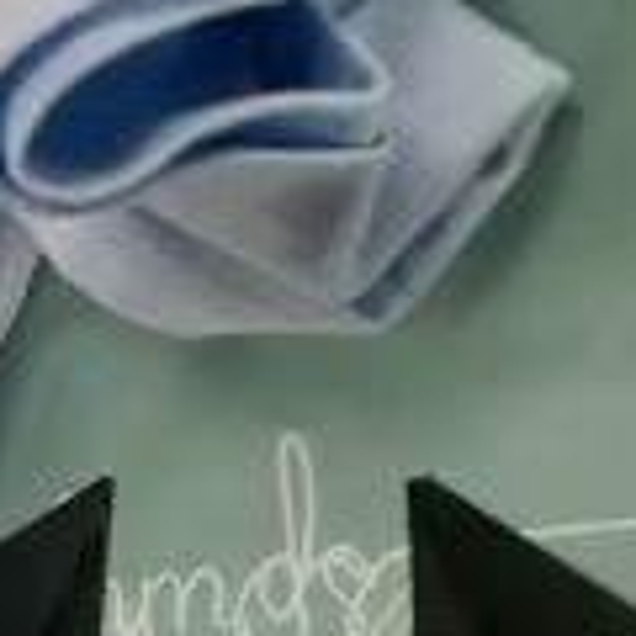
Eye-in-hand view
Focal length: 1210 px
what is distance of point (601,304) to the camera
Round it. Answer in a sentence.
Point (601,304) appears at a camera distance of 0.21 m.
what is distance of point (458,469) to the camera
Round it. Answer in a sentence.
Point (458,469) appears at a camera distance of 0.24 m.
what is distance of point (490,622) to the camera
Round it. Answer in a sentence.
Point (490,622) appears at a camera distance of 0.16 m.
what is distance of point (214,431) to the camera
Round it. Answer in a sentence.
Point (214,431) appears at a camera distance of 0.26 m.
what is distance of point (453,373) to the camera
Round it. Answer in a sentence.
Point (453,373) appears at a camera distance of 0.23 m.
what is distance of point (437,612) to the camera
Round it. Answer in a sentence.
Point (437,612) appears at a camera distance of 0.18 m.
What's the camera depth reading for point (225,453)? Round it. Answer in a sentence.
Relative to the camera, point (225,453) sits at a depth of 0.26 m.
